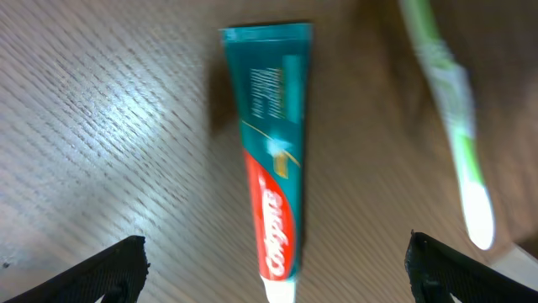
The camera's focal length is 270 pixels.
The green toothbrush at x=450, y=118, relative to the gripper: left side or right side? right
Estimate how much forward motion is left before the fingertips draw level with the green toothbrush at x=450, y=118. 60 millimetres
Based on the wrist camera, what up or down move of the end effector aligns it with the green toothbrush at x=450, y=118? up by 27 millimetres
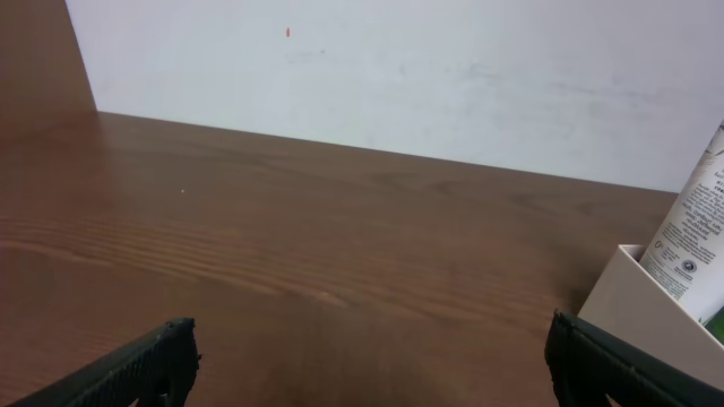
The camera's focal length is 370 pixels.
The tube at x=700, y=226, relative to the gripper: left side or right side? right
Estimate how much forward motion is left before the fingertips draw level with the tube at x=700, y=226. 128 millimetres
